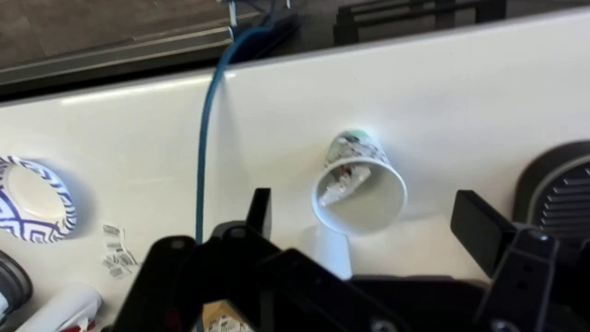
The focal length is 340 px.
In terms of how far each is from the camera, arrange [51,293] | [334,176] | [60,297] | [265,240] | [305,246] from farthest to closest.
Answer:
1. [51,293]
2. [60,297]
3. [305,246]
4. [334,176]
5. [265,240]

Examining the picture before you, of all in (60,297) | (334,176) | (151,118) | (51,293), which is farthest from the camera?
(51,293)

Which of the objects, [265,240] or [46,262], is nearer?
[265,240]

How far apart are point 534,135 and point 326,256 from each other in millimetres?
276

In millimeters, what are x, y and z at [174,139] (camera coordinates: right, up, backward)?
(-159, 37, -439)

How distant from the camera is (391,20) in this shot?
0.448 metres

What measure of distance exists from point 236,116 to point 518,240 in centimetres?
34.6

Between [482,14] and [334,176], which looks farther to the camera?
[482,14]

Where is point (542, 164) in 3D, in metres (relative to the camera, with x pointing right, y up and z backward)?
(0.276, 0.003, -0.381)

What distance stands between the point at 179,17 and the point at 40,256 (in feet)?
2.724

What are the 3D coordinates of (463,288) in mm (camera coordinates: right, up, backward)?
(45, -33, -92)

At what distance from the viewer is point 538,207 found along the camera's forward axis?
14.82 inches

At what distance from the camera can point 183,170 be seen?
0.460m

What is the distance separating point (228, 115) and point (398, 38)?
0.214 m

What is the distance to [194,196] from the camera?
47.9 cm

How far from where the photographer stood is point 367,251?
19.24 inches

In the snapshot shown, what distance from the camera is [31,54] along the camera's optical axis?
1.222 m

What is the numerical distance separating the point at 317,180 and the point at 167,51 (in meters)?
0.277

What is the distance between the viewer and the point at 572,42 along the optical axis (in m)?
0.332

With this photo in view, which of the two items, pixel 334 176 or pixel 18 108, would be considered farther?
pixel 18 108

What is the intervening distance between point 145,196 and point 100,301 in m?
0.270

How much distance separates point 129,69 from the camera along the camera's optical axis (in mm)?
445

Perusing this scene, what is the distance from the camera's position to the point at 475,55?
0.348m
